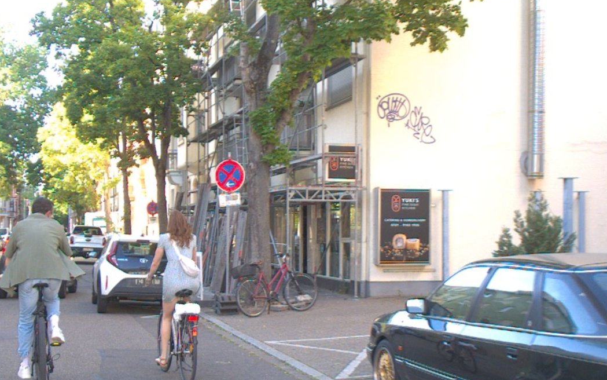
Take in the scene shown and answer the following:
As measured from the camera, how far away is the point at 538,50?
21211 millimetres

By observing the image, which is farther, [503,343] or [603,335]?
[503,343]

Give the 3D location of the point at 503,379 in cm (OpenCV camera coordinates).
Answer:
(139, 125, 653)

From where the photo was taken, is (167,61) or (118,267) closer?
(118,267)

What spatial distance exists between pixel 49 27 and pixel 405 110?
17.7 m

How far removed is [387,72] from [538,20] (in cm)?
357

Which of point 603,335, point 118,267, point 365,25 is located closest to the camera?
point 603,335

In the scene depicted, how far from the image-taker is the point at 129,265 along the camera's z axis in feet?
59.1

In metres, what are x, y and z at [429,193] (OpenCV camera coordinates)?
(2.74, 0.09, 20.58)

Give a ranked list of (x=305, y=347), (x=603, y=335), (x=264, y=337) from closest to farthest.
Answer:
1. (x=603, y=335)
2. (x=305, y=347)
3. (x=264, y=337)

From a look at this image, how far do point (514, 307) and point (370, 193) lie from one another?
1390cm

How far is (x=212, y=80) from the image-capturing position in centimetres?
3591

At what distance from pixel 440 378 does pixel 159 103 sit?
2620 centimetres

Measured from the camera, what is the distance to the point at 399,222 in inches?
802

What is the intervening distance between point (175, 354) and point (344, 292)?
40.0ft

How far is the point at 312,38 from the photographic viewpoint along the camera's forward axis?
18.3 m

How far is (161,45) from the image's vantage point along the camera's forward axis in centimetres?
2878

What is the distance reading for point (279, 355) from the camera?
12.2m

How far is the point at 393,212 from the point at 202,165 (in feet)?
71.7

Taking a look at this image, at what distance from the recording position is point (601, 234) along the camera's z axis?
72.1 ft

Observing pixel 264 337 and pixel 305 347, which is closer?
pixel 305 347

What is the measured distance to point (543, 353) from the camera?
19.7ft

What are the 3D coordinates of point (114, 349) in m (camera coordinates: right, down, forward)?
(-2.54, 2.04, 12.36)
